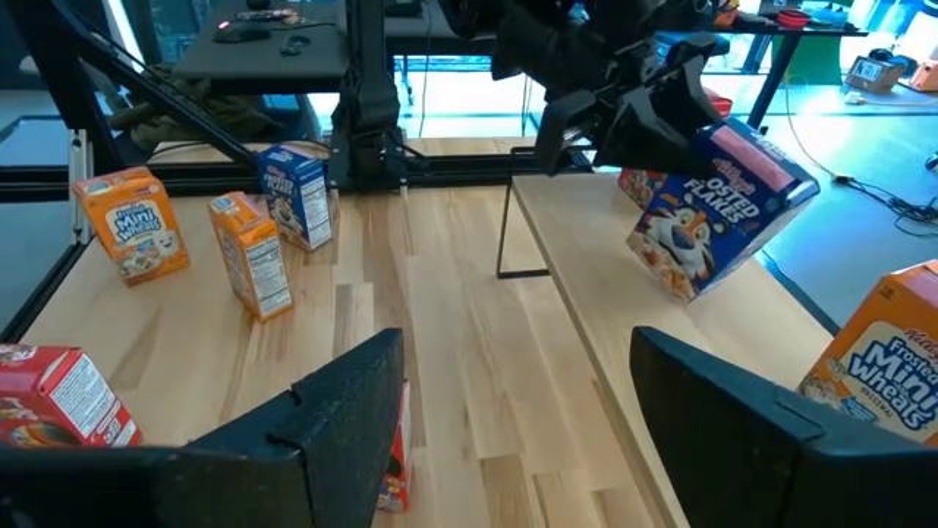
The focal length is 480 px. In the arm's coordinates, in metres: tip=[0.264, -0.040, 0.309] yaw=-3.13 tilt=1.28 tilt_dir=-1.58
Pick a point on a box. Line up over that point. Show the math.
Box: pixel (720, 204)
Going straight down, the gripper lands: below the picture
Error right in the picture ≈ 0.156 m
Error up in the picture ≈ 0.200 m
Picture right, in the arm's axes = (cos(yaw), sin(yaw)) = (cos(-3.13), sin(-3.13)) = (-1.000, -0.012)
Picture up, in the arm's axes = (-sin(yaw), cos(yaw)) = (0.012, -1.000)
Move = error right × picture right + error up × picture up = 0.156 × (-1.000, -0.012) + 0.200 × (0.012, -1.000) = (-0.154, -0.202) m
Target = tip + move = (0.264, -0.040) + (-0.154, -0.202) = (0.110, -0.242) m
Distance to move = √((-0.154)² + (-0.202)²) = 0.254 m
Lined up to begin with (within 0.02 m)? 0.254 ≥ 0.02, so no
